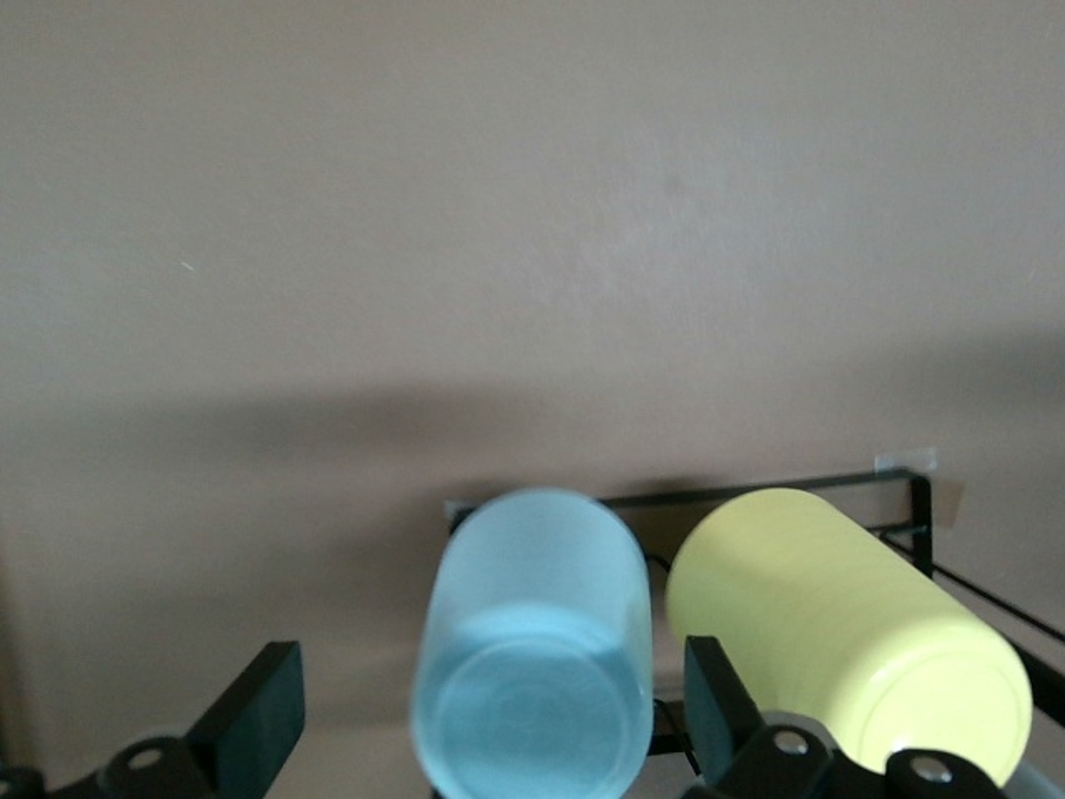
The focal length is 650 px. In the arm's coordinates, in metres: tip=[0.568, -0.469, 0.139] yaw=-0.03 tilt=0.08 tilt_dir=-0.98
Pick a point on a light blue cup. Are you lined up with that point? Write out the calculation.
Light blue cup: at (536, 641)
Going straight down, the gripper lands at: (497, 650)
Gap right in the image ≈ 0.010 m
Gap up in the image ≈ 0.007 m
Image right, in the arm's axes = (cos(yaw), sin(yaw)) = (cos(-0.03), sin(-0.03)) = (1.000, -0.030)
Image up, in the arm's axes = (-sin(yaw), cos(yaw)) = (0.030, 1.000)
Move = gap right × image right + gap up × image up = 0.010 × (1.000, -0.030) + 0.007 × (0.030, 1.000) = (0.010, 0.007) m
New position = tip + move = (0.568, -0.469) + (0.010, 0.007) = (0.578, -0.462) m
Distance to move = √(0.010² + 0.007²) = 0.012 m
Lined up (within 0.02 m)? 0.012 < 0.02, so yes
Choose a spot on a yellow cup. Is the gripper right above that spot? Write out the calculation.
Yellow cup: at (841, 616)
Going straight down, the gripper lands at: (497, 650)
Gap right in the image ≈ 0.087 m
Gap up in the image ≈ 0.008 m
Image right, in the arm's axes = (cos(yaw), sin(yaw)) = (cos(-0.03), sin(-0.03)) = (1.000, -0.030)
Image up, in the arm's axes = (-sin(yaw), cos(yaw)) = (0.030, 1.000)
Move = gap right × image right + gap up × image up = 0.087 × (1.000, -0.030) + 0.008 × (0.030, 1.000) = (0.087, 0.005) m
New position = tip + move = (0.568, -0.469) + (0.087, 0.005) = (0.655, -0.464) m
Distance to move = √(0.087² + 0.005²) = 0.087 m
Lined up (within 0.02 m)? 0.087 ≥ 0.02, so no
